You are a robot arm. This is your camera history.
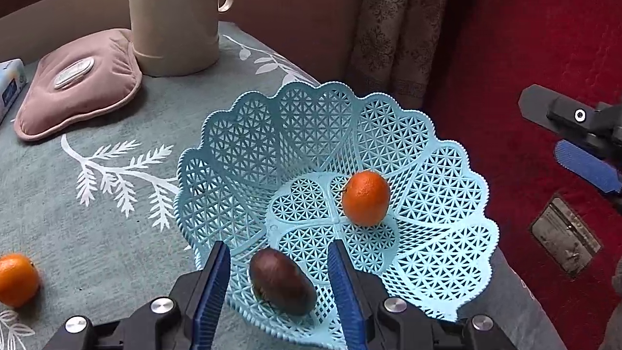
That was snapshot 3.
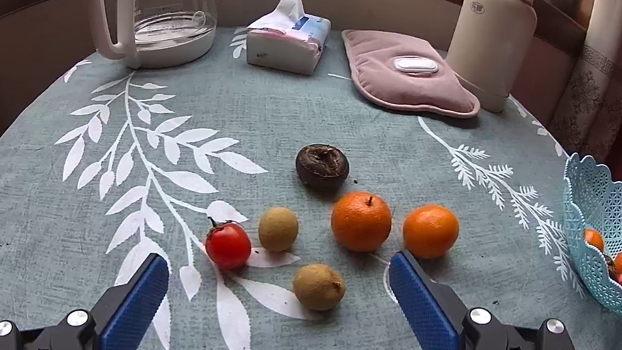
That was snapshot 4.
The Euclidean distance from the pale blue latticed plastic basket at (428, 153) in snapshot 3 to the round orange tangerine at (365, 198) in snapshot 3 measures 3.4 inches.
